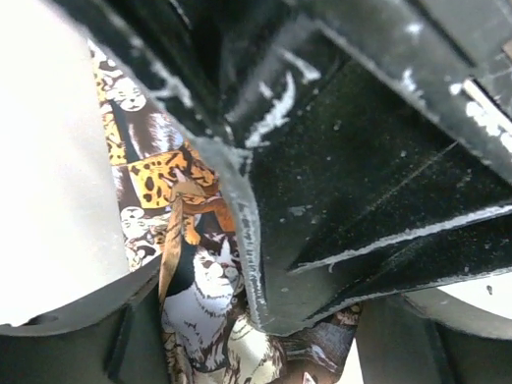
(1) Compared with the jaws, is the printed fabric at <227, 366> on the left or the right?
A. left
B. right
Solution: A. left
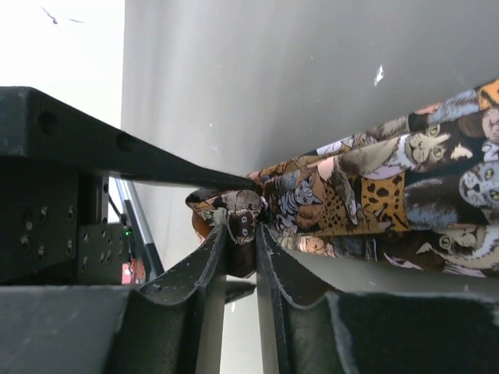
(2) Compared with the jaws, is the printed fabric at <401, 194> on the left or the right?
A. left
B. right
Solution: B. right
